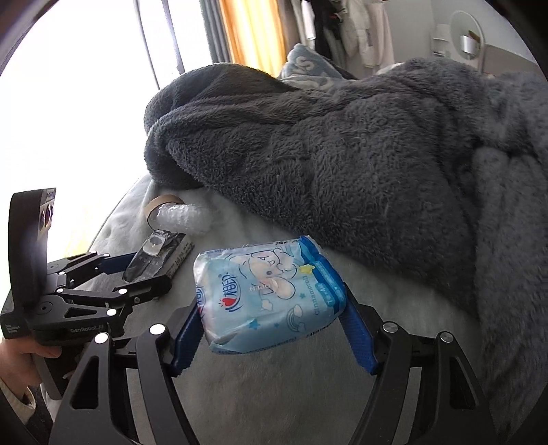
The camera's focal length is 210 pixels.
Operator: How far from the point at 252,303 is the blue tissue pack @ 271,294? (Unit: metres)
Robot: 0.009
Operator: How far from the point at 202,62 is the point at 285,246? (Unit: metres)
Robot: 2.373
Operator: How far from the point at 289,374 is the point at 383,286? (Unit: metres)
Robot: 0.099
Operator: How far from the point at 344,210 is the point at 442,230? (Unit: metres)
Robot: 0.076
Operator: Given 0.2 m, is the point at 383,286 nearer the camera than that? Answer yes or no.
Robot: Yes
Operator: What's the distance to the blue tissue pack @ 271,294 from the camera position? (Unit: metres)
Robot: 0.093
